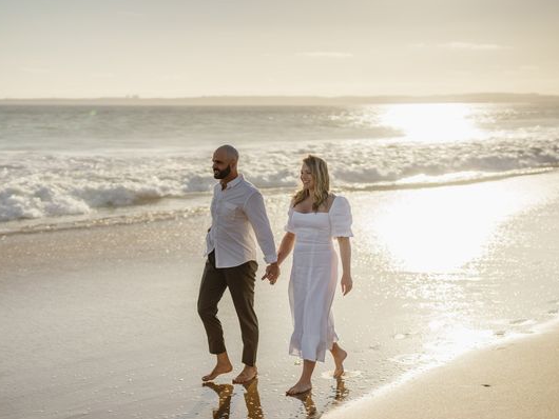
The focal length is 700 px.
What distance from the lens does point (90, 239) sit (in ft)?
36.4

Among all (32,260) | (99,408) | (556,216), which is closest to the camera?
(99,408)

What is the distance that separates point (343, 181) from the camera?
20.4 meters

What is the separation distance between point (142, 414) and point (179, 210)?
9.97m

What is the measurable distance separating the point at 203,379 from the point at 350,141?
33.3 metres

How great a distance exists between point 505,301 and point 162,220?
733cm

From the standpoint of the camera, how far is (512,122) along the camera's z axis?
69862 mm

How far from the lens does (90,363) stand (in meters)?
5.60

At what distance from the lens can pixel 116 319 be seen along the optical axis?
681cm

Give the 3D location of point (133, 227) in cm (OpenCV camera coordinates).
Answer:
(-257, 32, 1221)

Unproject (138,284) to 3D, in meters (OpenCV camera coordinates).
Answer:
(-1.67, 0.89, 8.19)

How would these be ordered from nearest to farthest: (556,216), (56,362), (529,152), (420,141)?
(56,362) → (556,216) → (529,152) → (420,141)

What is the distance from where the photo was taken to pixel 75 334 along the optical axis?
6.35m

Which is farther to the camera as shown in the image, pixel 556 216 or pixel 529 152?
pixel 529 152

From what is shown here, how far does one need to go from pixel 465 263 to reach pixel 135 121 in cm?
5563

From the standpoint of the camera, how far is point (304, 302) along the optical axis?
5.23 metres

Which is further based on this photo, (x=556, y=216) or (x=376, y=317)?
(x=556, y=216)

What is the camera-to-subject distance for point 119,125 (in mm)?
53867

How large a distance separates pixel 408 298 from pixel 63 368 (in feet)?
11.9

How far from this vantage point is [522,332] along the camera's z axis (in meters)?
6.13

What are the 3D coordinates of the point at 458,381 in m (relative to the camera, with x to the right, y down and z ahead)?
(1.28, 1.24, 5.02)

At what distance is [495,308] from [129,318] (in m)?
3.61

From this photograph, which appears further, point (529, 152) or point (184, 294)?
point (529, 152)
